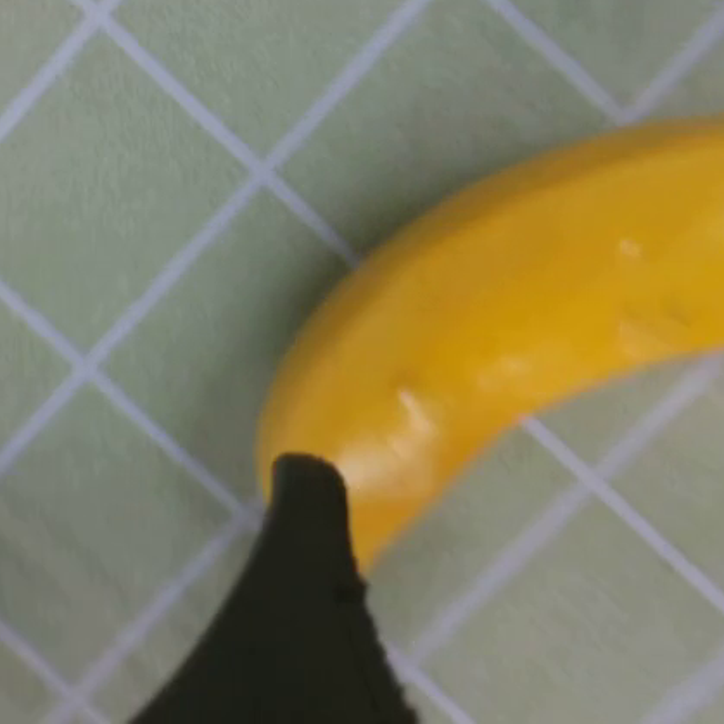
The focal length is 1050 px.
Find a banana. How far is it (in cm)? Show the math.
Pixel: (614, 256)
Edge pixels: (459, 195), (570, 394)
Apparent size = sqrt((570 - 459)^2 + (394 - 195)^2) = 228 px
Real size: about 3.5 cm
Distance = focal length * real size / apparent size = 1050 * 3.5 / 228 = 16.1 cm
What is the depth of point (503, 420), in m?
0.159
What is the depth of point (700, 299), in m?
0.153
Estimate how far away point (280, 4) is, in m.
0.191
